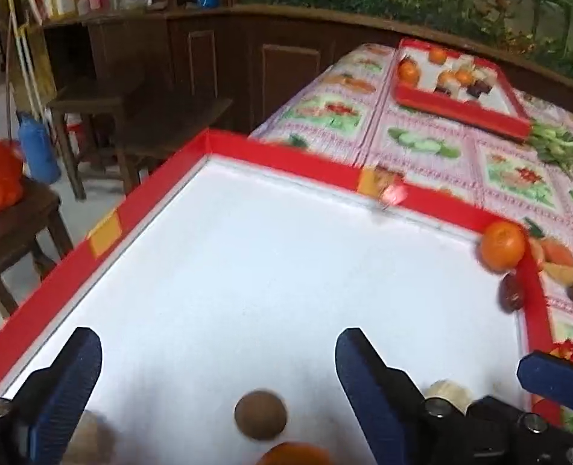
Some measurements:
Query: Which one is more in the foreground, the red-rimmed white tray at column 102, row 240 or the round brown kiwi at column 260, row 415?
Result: Should be the round brown kiwi.
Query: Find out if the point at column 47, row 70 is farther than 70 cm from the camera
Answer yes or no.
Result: Yes.
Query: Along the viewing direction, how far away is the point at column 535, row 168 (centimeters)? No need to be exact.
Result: Roughly 39 cm.
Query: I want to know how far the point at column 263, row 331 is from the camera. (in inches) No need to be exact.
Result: Its depth is about 7 in.
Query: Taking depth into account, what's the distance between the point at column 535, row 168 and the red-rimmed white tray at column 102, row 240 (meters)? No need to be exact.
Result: Straight line: 0.47 m.
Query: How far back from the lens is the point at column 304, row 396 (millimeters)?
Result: Close to 158 mm.
